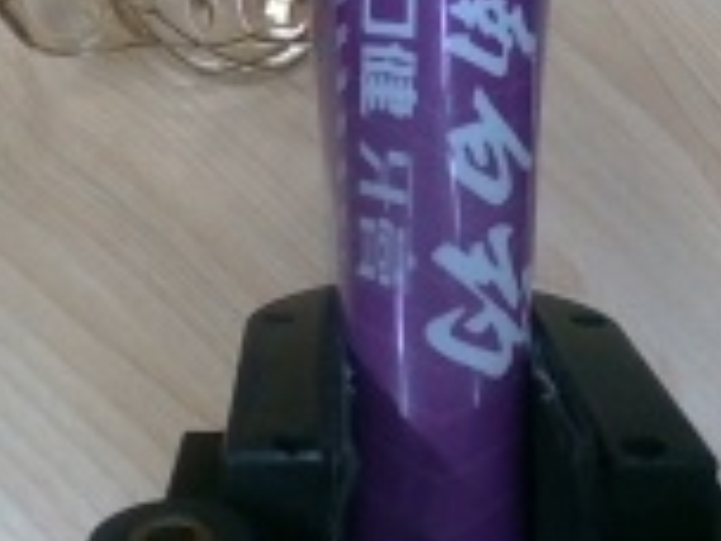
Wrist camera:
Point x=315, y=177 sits 11.2 inches from the camera.
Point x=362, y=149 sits 3.5 inches from the camera.
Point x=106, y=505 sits 10.3 inches from the camera.
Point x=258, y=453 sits 3.1 inches from the camera.
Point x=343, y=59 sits 3.5 inches from the camera.
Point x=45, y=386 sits 10.4 inches from the camera.
